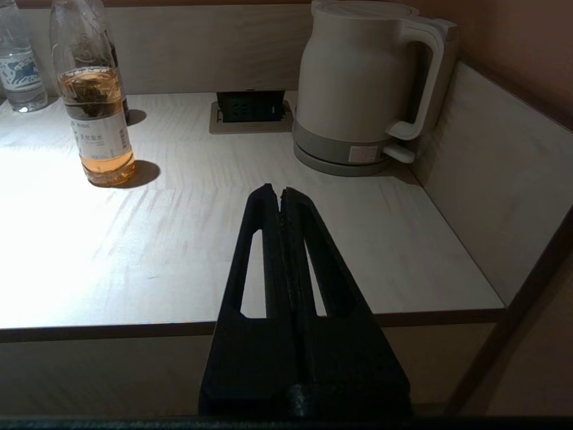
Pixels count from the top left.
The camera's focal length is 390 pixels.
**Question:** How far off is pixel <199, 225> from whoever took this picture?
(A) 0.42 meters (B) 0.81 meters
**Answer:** (A)

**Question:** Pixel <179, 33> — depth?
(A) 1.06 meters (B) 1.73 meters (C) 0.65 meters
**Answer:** (C)

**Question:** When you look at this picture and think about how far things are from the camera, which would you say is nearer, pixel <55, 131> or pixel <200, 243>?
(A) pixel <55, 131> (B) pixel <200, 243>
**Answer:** (B)

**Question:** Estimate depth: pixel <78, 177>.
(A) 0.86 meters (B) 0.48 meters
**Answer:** (B)

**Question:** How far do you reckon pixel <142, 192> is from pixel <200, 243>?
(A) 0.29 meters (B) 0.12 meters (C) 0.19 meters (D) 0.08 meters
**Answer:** (B)

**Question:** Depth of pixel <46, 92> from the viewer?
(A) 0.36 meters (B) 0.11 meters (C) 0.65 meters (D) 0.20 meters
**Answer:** (C)

